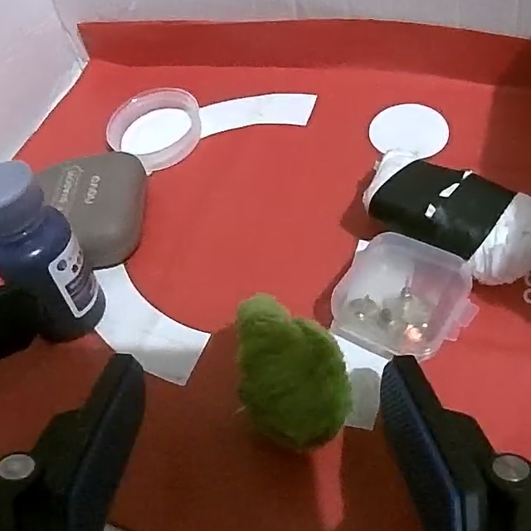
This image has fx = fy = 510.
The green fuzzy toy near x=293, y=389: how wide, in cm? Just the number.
2.4
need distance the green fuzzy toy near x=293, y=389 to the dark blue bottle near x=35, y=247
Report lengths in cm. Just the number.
8.1
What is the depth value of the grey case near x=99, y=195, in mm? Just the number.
177
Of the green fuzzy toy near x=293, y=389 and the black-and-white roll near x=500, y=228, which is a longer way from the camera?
black-and-white roll
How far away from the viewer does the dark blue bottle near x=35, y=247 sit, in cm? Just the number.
13.4
